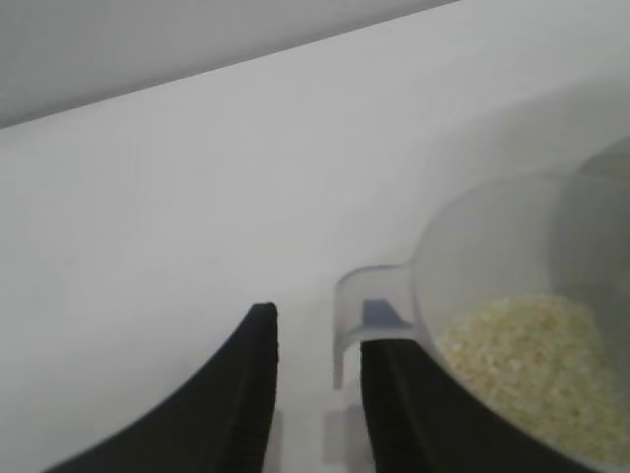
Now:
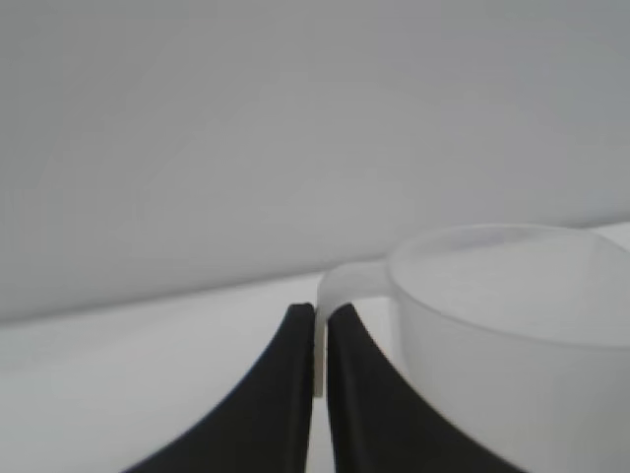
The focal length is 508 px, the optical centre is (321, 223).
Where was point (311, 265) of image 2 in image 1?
[168, 69]
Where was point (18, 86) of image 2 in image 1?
out of view
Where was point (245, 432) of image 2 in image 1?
on the gripper
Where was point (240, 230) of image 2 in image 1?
[61, 20]
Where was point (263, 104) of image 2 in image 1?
out of view
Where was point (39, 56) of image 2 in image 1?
out of view
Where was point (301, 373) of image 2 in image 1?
on the gripper
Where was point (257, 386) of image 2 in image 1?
on the gripper
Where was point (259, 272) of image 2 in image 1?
[102, 83]
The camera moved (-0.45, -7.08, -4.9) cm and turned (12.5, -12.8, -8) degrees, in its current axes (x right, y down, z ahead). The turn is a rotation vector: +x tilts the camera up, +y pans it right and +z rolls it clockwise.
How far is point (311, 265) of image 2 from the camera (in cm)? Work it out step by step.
In image 1: (168, 69)
Lens distortion: small
Corrected for the turn = (168, 69) rotated by (-12.5, 12.8, 8) degrees = (303, 177)
Disparity in y = 177 − 265 = -88 px
Pixels from centre = 177 − 223 = -46 px
Depth = (focal length × move down − pixels from centre × move ahead) / disparity = (508 × (-7.08) − (-46) × (-4.9)) / (-88) = (-3596.64 − 225.4) / (-88) = -3822.04 / (-88) = 43.4 cm
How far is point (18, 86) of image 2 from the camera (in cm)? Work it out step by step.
In image 1: out of view, so can't triangulate
Estimated depth ≈ 32.1 cm
